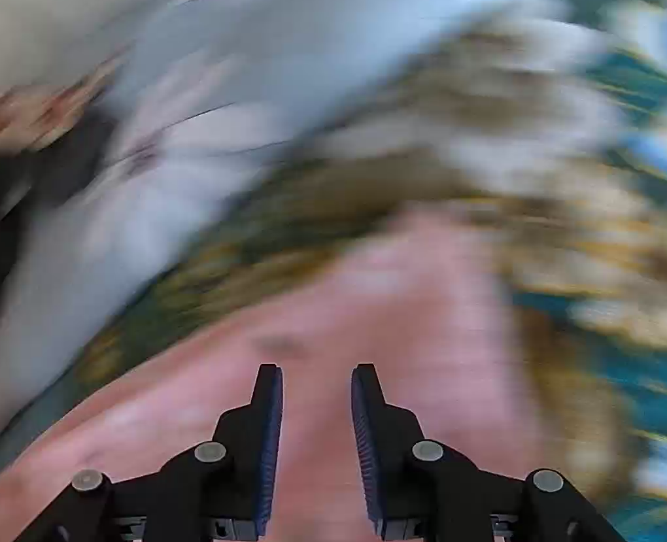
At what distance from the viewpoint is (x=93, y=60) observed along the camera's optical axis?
666mm

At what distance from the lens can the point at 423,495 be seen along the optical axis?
74 millimetres

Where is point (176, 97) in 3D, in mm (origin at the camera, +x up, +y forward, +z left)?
(136, 277, 121)

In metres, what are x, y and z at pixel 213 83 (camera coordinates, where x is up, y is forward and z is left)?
(0.133, 0.254, 0.083)

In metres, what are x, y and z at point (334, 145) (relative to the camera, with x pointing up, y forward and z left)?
(0.084, 0.261, -0.001)

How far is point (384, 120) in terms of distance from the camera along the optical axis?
249 millimetres

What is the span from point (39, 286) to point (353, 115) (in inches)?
13.55

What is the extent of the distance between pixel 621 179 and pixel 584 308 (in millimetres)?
71

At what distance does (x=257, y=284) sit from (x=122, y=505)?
0.189m

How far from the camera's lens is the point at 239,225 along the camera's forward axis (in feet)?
0.910

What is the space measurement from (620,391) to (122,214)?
32.8cm

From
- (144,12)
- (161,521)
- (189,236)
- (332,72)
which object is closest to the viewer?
(161,521)

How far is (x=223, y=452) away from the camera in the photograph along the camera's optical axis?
79 mm

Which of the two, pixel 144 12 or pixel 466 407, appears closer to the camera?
pixel 466 407

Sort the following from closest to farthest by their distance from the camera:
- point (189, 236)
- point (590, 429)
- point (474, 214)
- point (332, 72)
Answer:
point (590, 429) < point (474, 214) < point (332, 72) < point (189, 236)

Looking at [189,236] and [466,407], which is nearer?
[466,407]

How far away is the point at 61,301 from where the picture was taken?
0.304m

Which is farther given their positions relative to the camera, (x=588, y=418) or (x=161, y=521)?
(x=588, y=418)

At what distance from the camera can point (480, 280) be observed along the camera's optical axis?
7.38 inches

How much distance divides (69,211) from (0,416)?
0.308 metres

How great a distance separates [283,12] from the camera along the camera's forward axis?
252 mm

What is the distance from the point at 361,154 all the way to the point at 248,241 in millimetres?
95

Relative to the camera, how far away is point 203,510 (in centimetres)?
6.5
